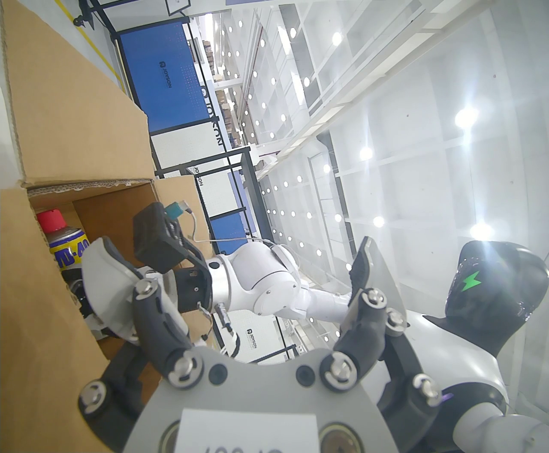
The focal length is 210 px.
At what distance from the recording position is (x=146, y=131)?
14.50 inches

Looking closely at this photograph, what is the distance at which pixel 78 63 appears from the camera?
6.63 inches

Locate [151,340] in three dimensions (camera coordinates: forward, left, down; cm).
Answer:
(7.1, 3.9, 3.9)

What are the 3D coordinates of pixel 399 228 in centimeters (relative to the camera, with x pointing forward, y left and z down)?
(480.5, -328.0, -3.4)

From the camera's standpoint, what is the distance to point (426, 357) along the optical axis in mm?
360

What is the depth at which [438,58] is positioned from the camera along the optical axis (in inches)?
128.82

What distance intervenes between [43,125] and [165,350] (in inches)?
6.92

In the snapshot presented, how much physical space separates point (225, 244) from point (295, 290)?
9.713 ft

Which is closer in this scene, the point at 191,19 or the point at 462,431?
the point at 462,431

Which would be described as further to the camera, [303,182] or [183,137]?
[303,182]

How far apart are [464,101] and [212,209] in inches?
182.24

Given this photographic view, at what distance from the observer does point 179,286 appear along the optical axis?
24.3cm

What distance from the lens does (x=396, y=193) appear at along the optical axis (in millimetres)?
4682

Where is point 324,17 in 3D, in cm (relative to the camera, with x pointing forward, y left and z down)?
(432.6, -141.8, -483.0)

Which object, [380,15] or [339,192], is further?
[339,192]

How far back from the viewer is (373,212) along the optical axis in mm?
5378

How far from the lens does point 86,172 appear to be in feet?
0.590

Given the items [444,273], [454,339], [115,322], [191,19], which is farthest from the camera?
[444,273]

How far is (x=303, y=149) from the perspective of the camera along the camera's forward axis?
22.875 ft

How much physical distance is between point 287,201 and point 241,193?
17.562ft

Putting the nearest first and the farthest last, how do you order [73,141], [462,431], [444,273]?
[73,141] → [462,431] → [444,273]

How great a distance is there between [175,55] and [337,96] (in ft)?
12.052

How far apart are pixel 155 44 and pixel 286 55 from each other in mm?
4202
